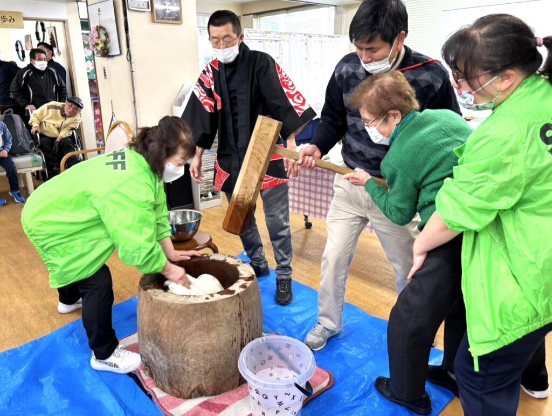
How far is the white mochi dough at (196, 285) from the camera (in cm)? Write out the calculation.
Edge pixels: (165, 286), (220, 283)
Physical span ≈ 20.6 cm
Span in the image = √((220 − 165)² + (286 − 283)²) = 55 px
Focal length ≈ 410 px
Distance from the camera = focal length × physical span / span in the image = 410 × 20.6 / 55 = 153.6 cm
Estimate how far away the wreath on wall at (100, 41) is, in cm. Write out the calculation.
Edge pixels: (97, 25), (102, 57)
Physical span ≈ 27.5 cm
Span in the image = √((102 − 97)² + (57 − 25)²) = 32 px
Distance from the camera = focal length × physical span / span in the image = 410 × 27.5 / 32 = 352.3 cm
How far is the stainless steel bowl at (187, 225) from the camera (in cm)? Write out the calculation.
Edge pixels: (169, 217), (202, 217)
Physical span ≈ 17.1 cm
Span in the image = 202 − 169 = 33 px
Distance from the camera = focal length × physical span / span in the image = 410 × 17.1 / 33 = 212.5 cm
